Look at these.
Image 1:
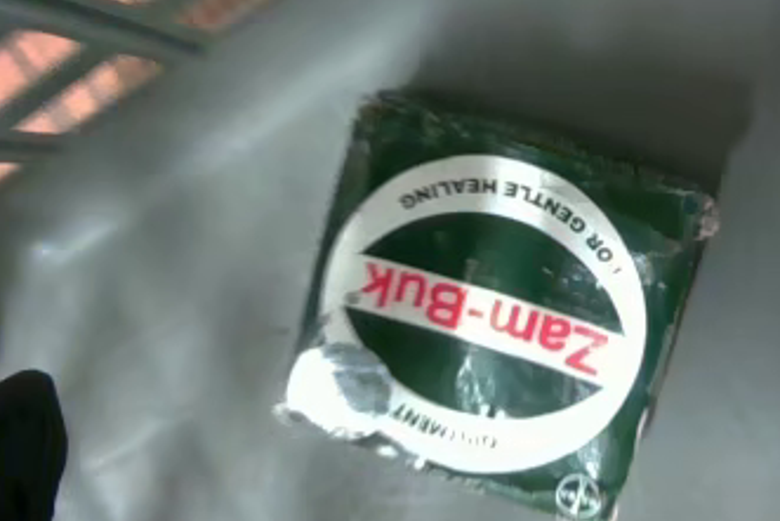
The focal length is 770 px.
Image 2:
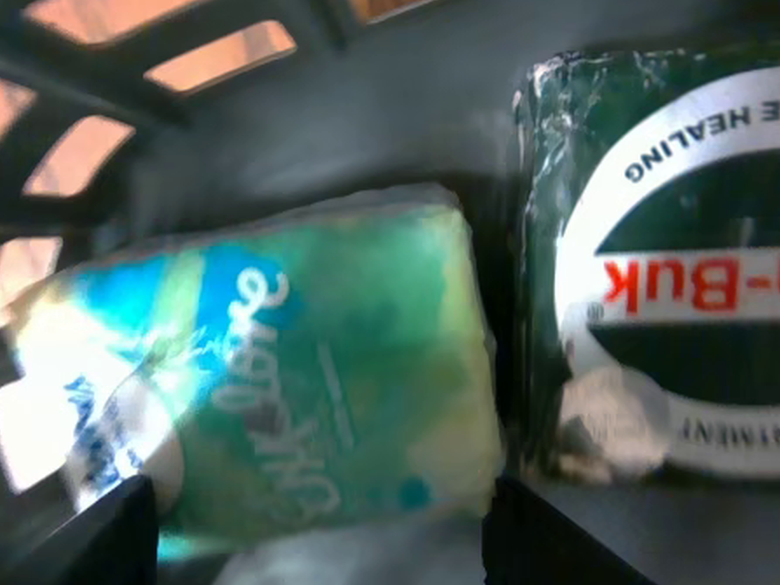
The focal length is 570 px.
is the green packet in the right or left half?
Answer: left
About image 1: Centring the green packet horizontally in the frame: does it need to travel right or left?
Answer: left
